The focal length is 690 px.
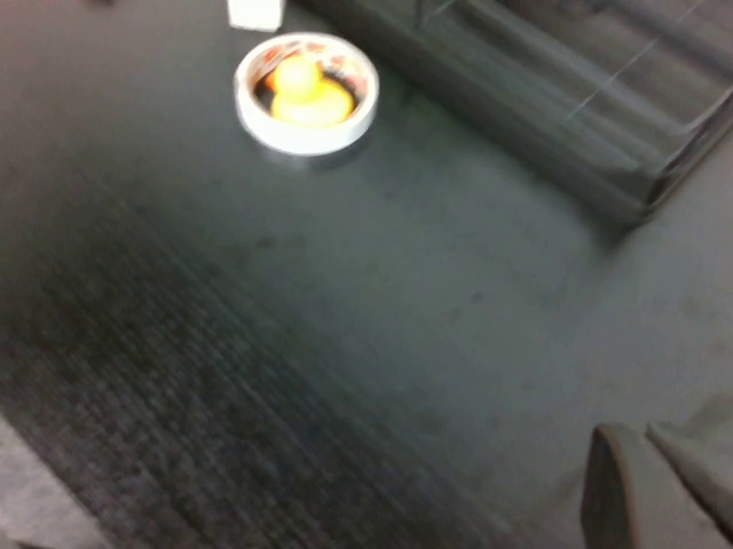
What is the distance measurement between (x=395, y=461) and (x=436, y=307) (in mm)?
96

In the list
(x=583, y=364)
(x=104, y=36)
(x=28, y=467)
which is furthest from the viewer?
(x=104, y=36)

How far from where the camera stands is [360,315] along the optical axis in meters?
0.40

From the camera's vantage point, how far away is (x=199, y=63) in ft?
1.57

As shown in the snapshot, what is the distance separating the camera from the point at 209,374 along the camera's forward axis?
0.37 meters

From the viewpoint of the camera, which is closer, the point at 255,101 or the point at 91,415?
the point at 91,415

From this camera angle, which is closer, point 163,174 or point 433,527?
point 433,527

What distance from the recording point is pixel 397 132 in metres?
0.47

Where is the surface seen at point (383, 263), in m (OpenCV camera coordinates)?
(0.012, -0.016, 0.419)

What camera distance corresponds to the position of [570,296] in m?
0.42

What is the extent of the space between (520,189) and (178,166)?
8.70 inches

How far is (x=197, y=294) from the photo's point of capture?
39.5 cm

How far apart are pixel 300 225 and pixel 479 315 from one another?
121 millimetres

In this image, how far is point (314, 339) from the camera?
389 mm

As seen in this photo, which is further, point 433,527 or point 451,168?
point 451,168

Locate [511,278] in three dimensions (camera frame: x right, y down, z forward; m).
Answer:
(0.090, -0.007, 0.423)

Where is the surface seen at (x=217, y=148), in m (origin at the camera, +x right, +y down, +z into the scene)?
(-0.094, -0.091, 0.447)

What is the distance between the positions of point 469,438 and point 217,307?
0.514 feet

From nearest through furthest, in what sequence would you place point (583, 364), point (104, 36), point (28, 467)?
point (28, 467) < point (583, 364) < point (104, 36)

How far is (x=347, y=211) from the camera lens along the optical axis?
435 millimetres

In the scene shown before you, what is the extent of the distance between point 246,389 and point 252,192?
0.427ft

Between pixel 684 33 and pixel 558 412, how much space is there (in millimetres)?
327

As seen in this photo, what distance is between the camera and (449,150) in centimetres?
46.9
